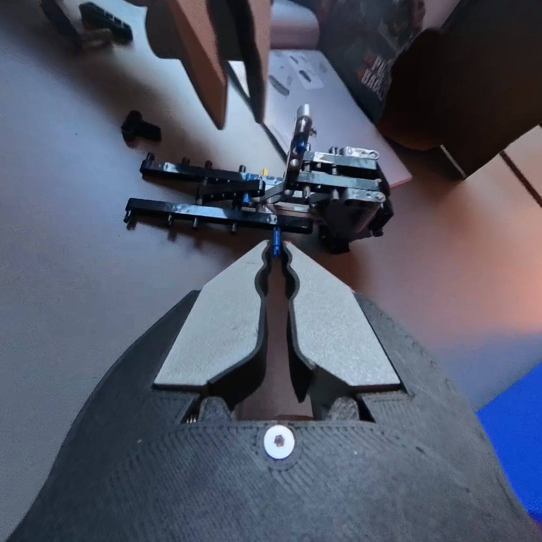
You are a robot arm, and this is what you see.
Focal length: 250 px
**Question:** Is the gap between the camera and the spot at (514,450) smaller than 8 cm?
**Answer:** no

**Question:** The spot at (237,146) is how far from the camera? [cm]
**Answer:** The spot at (237,146) has a depth from the camera of 21 cm.

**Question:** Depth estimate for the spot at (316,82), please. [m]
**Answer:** The distance from the camera to the spot at (316,82) is 0.27 m.

